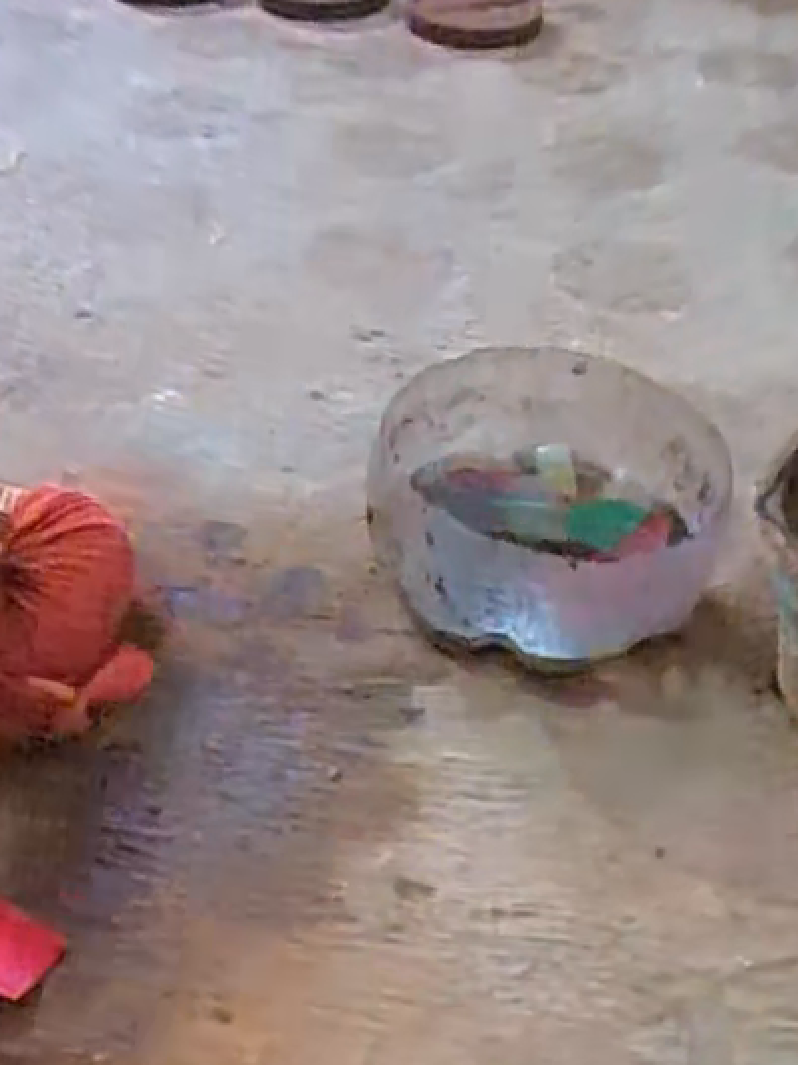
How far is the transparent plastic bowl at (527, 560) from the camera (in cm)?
86.0
